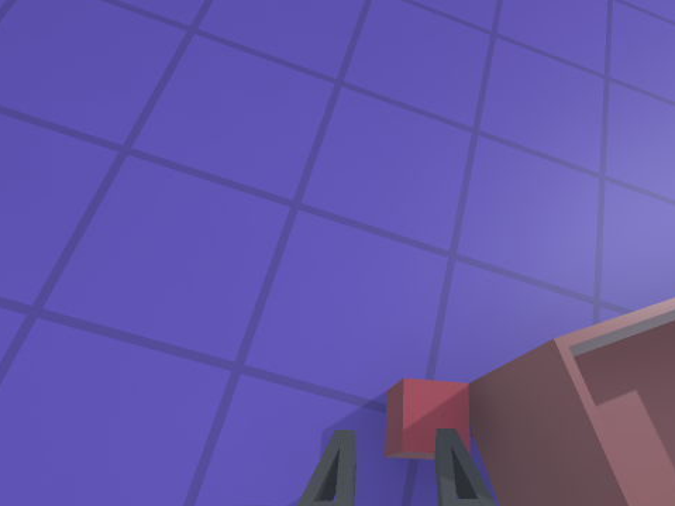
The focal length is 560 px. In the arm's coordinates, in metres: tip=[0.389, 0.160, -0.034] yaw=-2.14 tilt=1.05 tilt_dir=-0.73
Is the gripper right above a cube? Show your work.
Cube: at (423, 416)
Going straight down, the gripper lands at: (373, 452)
Gap right in the image ≈ 0.009 m
Gap up in the image ≈ 0.008 m
Image right, in the arm's axes = (cos(yaw), sin(yaw)) = (cos(-2.14), sin(-2.14)) = (-0.539, -0.842)
Image up, in the arm's axes = (-sin(yaw), cos(yaw)) = (0.842, -0.539)
Move = gap right × image right + gap up × image up = 0.009 × (-0.539, -0.842) + 0.008 × (0.842, -0.539) = (0.002, -0.012) m
New position = tip + move = (0.389, 0.160) + (0.002, -0.012) = (0.391, 0.148) m
Distance to move = √(0.002² + (-0.012)²) = 0.012 m
Lined up (within 0.02 m)? 0.012 < 0.02, so yes
